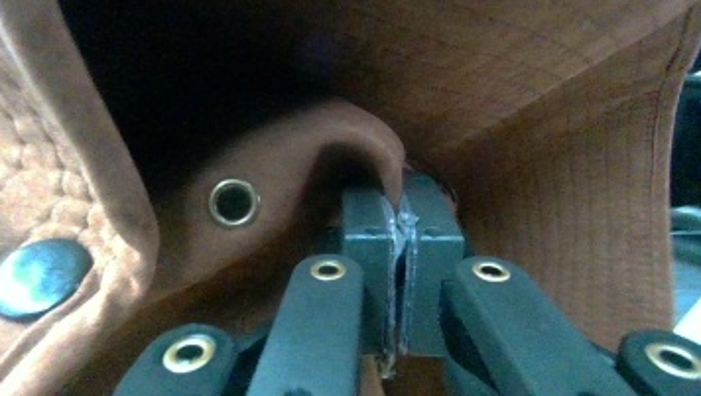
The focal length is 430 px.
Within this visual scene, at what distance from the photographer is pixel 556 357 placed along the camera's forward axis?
57mm

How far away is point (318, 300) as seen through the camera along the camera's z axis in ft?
0.224

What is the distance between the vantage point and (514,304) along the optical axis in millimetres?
67

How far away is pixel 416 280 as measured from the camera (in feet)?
0.285

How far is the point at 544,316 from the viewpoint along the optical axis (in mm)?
64

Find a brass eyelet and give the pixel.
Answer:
(233, 203)

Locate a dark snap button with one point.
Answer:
(36, 276)
